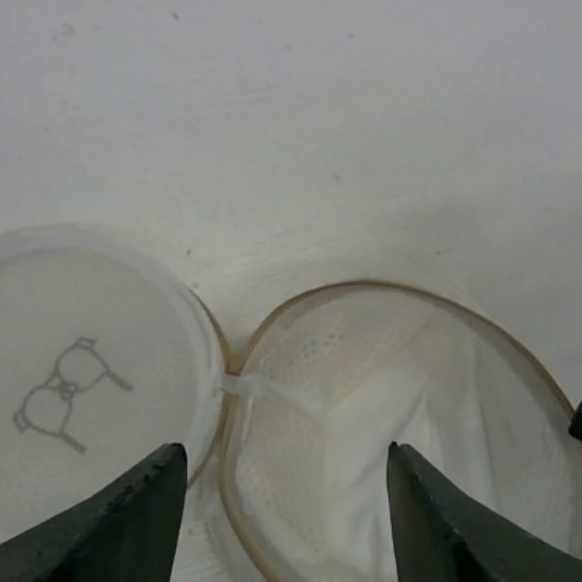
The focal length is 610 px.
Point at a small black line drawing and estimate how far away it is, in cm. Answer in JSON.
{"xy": [80, 369], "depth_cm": 31.9}
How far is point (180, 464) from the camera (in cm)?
13.7
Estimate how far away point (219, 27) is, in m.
0.354
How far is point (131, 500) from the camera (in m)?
0.103
